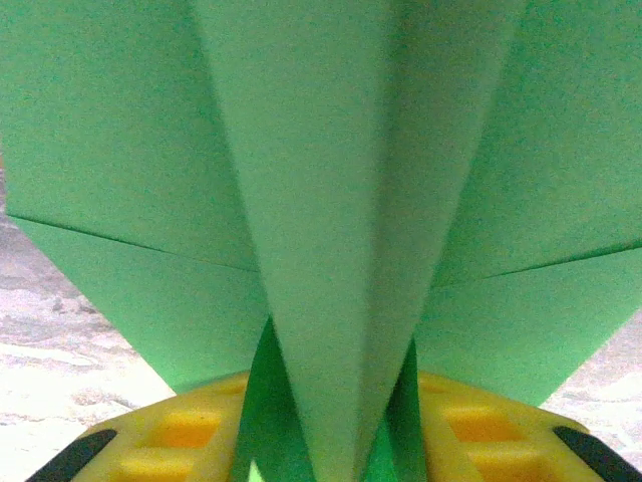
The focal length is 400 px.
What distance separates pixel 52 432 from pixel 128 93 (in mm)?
90

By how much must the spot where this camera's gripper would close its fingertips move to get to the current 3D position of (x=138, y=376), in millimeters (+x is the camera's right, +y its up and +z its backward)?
(-46, 3, 0)

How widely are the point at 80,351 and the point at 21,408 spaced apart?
0.027 meters

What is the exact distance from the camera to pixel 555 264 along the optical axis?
0.249 ft

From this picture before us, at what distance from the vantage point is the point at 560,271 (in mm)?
76

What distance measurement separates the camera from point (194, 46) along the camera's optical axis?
6.2 cm

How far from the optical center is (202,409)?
72 millimetres

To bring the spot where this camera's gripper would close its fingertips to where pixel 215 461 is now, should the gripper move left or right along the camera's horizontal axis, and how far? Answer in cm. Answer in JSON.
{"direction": "left", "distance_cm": 1.7}

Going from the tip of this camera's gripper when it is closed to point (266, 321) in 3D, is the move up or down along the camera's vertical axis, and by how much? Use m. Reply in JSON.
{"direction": "up", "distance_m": 0.018}

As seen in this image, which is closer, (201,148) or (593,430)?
(201,148)

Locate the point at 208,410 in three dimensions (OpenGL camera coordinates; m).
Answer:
(-0.022, -0.031, -0.072)

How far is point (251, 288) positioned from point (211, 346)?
0.061ft

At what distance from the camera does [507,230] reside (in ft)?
0.240

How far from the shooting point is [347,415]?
6.6cm

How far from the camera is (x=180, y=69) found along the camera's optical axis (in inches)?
2.53

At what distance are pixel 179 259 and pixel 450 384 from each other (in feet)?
0.200

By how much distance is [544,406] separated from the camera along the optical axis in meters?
0.093

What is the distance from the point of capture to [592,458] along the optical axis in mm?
56

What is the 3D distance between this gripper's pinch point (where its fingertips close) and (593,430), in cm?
6.5

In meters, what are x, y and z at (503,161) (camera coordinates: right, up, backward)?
(0.031, 0.014, -0.068)

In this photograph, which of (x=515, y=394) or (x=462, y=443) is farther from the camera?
(x=515, y=394)

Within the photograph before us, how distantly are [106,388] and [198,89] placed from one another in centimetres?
7.5

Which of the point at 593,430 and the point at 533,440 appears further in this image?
the point at 593,430

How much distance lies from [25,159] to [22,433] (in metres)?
0.075

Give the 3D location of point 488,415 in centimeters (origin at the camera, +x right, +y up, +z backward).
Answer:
(2.9, -3.1, -7.0)
